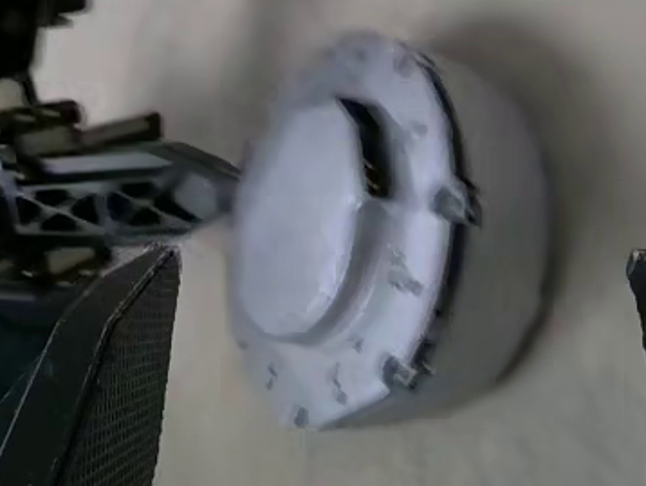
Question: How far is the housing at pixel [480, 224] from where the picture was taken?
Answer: 12.7 cm.

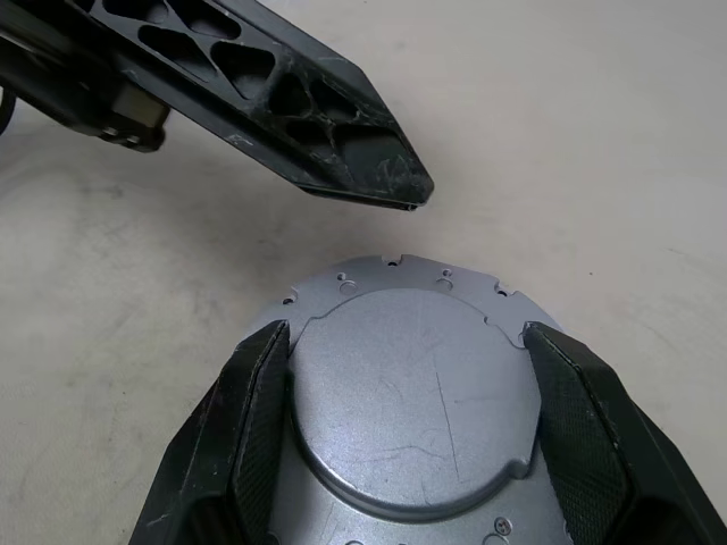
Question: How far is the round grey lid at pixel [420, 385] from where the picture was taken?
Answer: 9.3 cm.

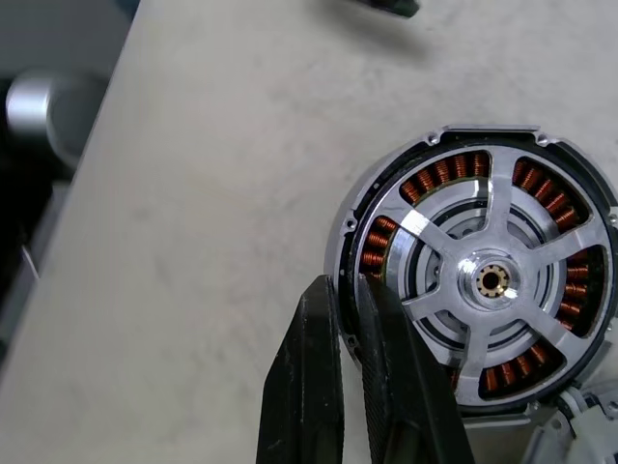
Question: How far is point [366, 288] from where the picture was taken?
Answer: 8.7 cm.

